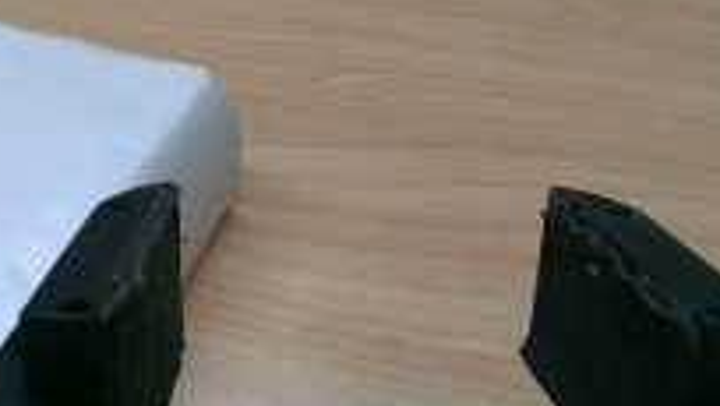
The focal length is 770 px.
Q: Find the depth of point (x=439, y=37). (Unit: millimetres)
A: 260 millimetres.
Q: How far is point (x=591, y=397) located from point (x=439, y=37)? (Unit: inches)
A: Just about 7.4 inches.
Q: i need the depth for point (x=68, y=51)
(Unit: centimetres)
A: 16.6 centimetres.
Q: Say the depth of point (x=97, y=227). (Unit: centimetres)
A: Approximately 8.6 centimetres.
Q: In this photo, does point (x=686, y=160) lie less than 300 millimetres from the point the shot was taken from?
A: yes
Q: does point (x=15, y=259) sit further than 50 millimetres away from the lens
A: yes
